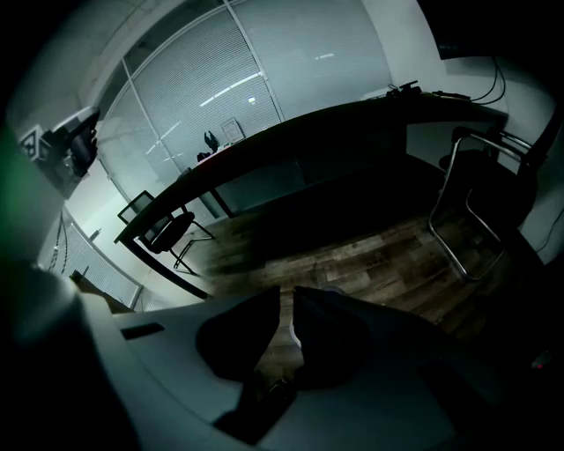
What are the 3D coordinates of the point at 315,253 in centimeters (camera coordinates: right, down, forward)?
(21.8, 22.1, 87.8)

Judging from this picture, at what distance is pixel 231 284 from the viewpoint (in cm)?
93.1

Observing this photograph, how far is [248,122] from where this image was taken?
1106 mm

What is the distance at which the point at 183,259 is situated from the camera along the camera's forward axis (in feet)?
4.79

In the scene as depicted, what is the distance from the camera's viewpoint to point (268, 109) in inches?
41.10

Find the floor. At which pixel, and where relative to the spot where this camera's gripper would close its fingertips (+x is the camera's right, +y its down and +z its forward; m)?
[379,255], offset (0.583, 0.157, 0.575)

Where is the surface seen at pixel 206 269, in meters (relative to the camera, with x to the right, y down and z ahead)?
(-0.751, 0.476, 1.164)

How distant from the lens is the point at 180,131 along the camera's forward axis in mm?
1060

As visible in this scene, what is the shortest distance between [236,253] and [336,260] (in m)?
0.86

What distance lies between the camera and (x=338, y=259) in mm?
778

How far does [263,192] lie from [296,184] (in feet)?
1.35

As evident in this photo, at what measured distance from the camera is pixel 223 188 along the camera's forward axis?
1.53m

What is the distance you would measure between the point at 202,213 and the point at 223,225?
1.393 feet

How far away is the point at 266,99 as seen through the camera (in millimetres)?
985

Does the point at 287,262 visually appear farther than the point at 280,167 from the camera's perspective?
No

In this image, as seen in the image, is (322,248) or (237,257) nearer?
(322,248)

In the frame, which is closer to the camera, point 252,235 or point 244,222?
point 252,235

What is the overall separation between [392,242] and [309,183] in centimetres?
108.4
